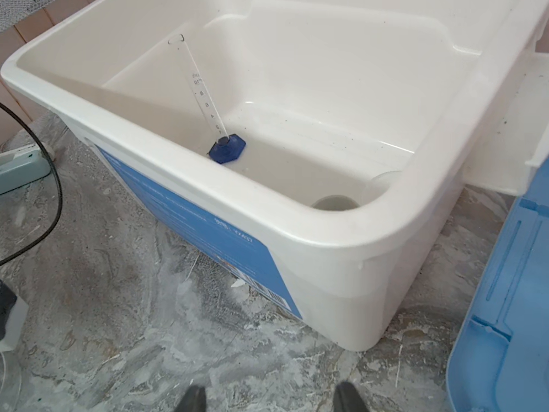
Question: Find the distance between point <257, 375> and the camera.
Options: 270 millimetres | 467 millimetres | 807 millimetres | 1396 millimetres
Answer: 270 millimetres

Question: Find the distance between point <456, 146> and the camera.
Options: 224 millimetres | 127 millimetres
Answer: 127 millimetres

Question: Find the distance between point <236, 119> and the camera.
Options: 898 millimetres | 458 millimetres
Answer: 458 millimetres

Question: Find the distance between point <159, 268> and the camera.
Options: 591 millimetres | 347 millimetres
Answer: 347 millimetres

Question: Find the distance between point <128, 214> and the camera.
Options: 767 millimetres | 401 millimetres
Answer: 401 millimetres

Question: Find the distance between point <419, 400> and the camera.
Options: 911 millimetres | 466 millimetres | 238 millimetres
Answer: 238 millimetres

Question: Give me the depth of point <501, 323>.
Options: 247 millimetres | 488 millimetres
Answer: 247 millimetres

